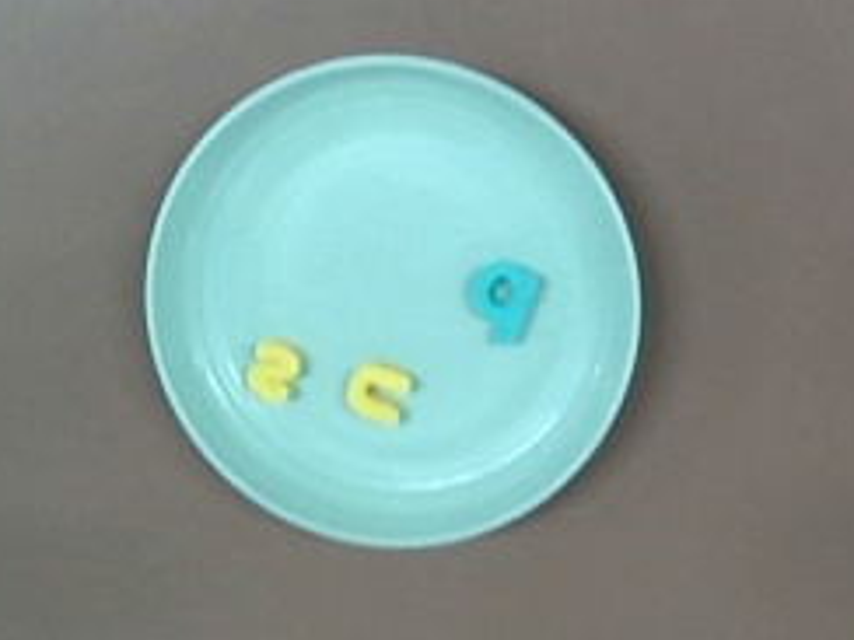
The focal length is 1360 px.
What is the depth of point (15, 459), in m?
0.58
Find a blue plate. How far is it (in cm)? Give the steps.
Position in the image: (383, 215)
Opposite edges: (148, 302), (638, 302)
Span in the image = 638 - 148 = 490 px
Physical span ≈ 19.8 cm
Distance from the camera = focal length · physical span / span in the image = 1360 · 19.8 / 490 = 55.0 cm
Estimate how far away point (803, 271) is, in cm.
55.1
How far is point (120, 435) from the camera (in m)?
0.58
